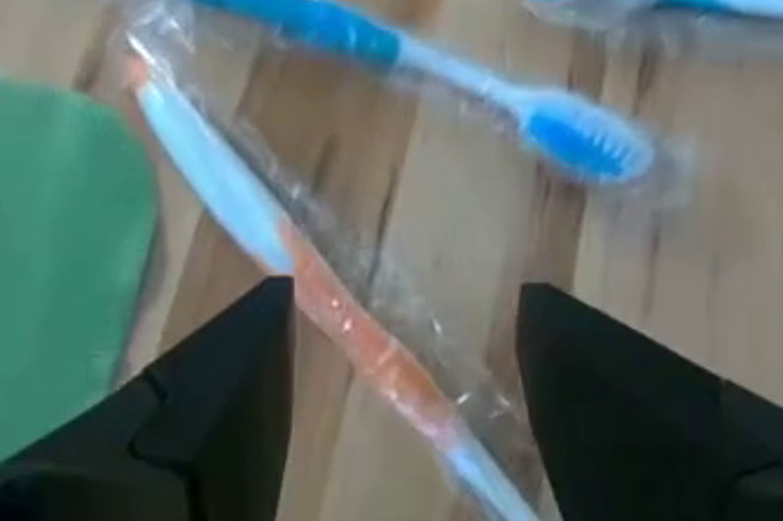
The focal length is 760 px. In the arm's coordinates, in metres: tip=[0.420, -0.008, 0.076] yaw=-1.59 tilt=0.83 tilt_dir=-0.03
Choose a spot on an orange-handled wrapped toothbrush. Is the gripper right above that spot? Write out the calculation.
Orange-handled wrapped toothbrush: pixel (356, 318)
Spot straight below the gripper: (378, 434)
Offset right in the picture ≈ -0.006 m
Offset up in the picture ≈ 0.028 m
Picture right, in the arm's axes = (cos(yaw), sin(yaw)) = (cos(-1.59), sin(-1.59)) = (-0.019, -1.000)
Picture up, in the arm's axes = (-sin(yaw), cos(yaw)) = (1.000, -0.019)
Move = offset right · picture right + offset up · picture up = -0.006 · (-0.019, -1.000) + 0.028 · (1.000, -0.019) = (0.028, 0.005) m
Target = tip + move = (0.420, -0.008) + (0.028, 0.005) = (0.448, -0.003) m
Distance to move = √(0.028² + 0.005²) = 0.028 m
Lined up (within 0.02 m)? 0.028 ≥ 0.02, so no
